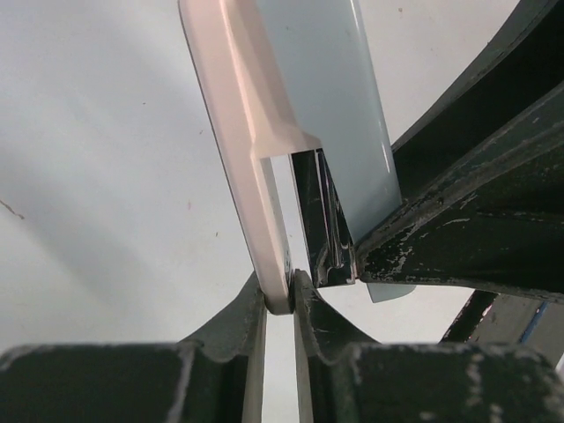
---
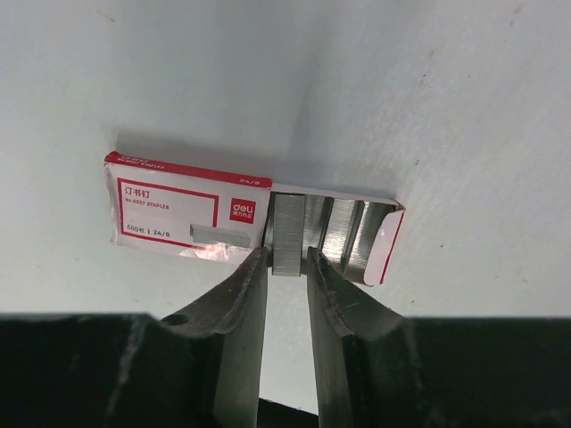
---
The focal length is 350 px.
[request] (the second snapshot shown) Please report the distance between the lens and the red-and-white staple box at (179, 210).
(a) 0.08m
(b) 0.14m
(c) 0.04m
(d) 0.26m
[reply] b
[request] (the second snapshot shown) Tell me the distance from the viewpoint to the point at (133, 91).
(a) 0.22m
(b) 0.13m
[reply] b
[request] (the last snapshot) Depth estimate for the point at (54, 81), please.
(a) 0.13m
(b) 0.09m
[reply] a
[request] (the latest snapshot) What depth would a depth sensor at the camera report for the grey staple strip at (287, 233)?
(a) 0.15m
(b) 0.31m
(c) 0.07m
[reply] a
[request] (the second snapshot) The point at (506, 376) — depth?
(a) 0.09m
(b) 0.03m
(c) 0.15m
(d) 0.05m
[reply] b
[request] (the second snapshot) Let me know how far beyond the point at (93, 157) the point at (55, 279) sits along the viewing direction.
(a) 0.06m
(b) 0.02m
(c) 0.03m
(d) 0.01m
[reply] c
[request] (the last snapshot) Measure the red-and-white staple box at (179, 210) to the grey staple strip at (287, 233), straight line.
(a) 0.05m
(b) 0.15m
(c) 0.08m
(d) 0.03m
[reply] a
